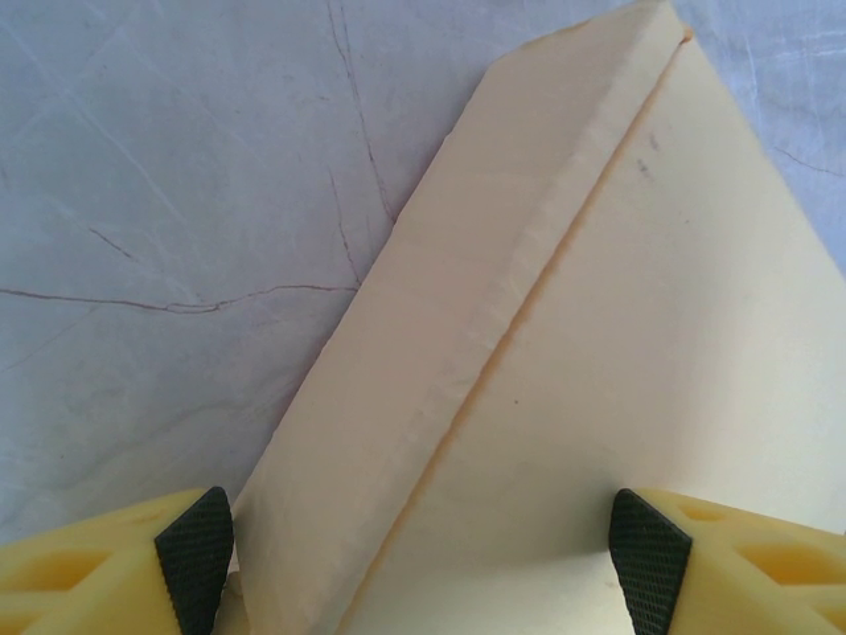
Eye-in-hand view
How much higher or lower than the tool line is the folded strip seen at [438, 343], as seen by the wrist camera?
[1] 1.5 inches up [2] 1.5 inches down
1
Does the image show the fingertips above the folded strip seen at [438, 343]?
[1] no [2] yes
1
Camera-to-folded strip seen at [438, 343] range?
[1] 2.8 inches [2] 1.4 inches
1
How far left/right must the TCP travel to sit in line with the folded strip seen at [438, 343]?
0.1 inches to the right
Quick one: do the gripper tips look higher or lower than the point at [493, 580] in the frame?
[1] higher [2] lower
1
